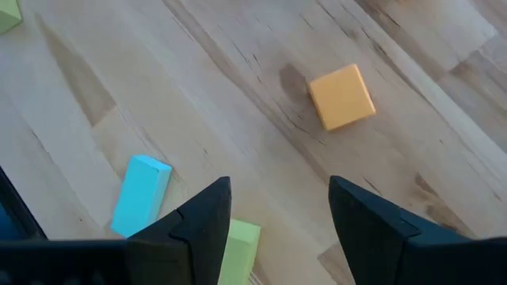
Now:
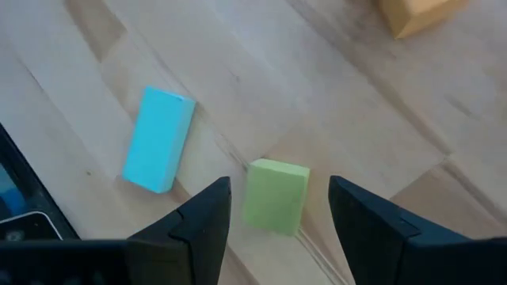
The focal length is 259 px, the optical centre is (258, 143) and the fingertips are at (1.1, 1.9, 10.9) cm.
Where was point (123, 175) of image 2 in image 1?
[111, 223]
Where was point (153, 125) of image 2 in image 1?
[136, 187]
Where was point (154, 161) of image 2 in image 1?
[136, 216]
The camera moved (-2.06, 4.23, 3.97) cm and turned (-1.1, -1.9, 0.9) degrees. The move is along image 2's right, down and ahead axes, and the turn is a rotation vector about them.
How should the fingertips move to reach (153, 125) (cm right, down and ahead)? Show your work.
Same point in image 1: (136, 187)
Lens distortion: small
Corrected for the turn = (136, 187) rotated by (1.1, 1.9, -0.9) degrees = (147, 183)
Shift in y = 183 - 125 = 58 px
Pixels from centre = 183 - 143 = 40 px
Depth = (focal length * move down - pixels from centre * move ahead) / shift = (259 * 4.23 - 40 * 3.97) / 58 = (1095.57 - 158.8) / 58 = 936.77 / 58 = 16.2 cm
Right of the camera = (x - centre x) * depth / focal length = (153 - 258) * 16.2 / 259 = -6.6 cm
Down from the camera = (y - centre y) * depth / focal length = (125 - 143) * 16.2 / 259 = -1.1 cm
From the fingertips = (right, down, depth) - fingertips = (-6.6, -1.1, 16.2) - (1.1, 1.9, 10.9) = (-7.7, -3.0, 5.3) cm
Between the fingers? no
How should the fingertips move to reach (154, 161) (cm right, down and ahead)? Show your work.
Same point in image 1: (136, 216)
Lens distortion: small
Corrected for the turn = (136, 216) rotated by (1.1, 1.9, -0.9) degrees = (148, 211)
Shift in y = 211 - 161 = 50 px
Pixels from centre = 211 - 143 = 68 px
Depth = (focal length * move down - pixels from centre * move ahead) / shift = (259 * 4.23 - 68 * 3.97) / 50 = (1095.57 - 269.96) / 50 = 825.61 / 50 = 16.5 cm
Right of the camera = (x - centre x) * depth / focal length = (154 - 258) * 16.5 / 259 = -6.6 cm
Down from the camera = (y - centre y) * depth / focal length = (161 - 143) * 16.5 / 259 = 1.1 cm
From the fingertips = (right, down, depth) - fingertips = (-6.6, 1.1, 16.5) - (1.1, 1.9, 10.9) = (-7.7, -0.8, 5.6) cm
Between the fingers? no
